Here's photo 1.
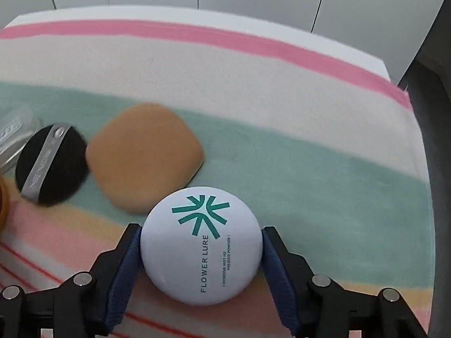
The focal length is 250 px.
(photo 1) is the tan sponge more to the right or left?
left

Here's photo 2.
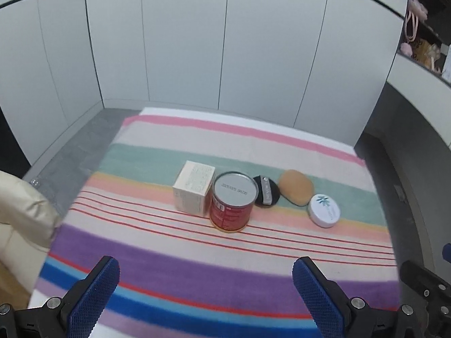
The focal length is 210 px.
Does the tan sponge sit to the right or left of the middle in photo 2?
right

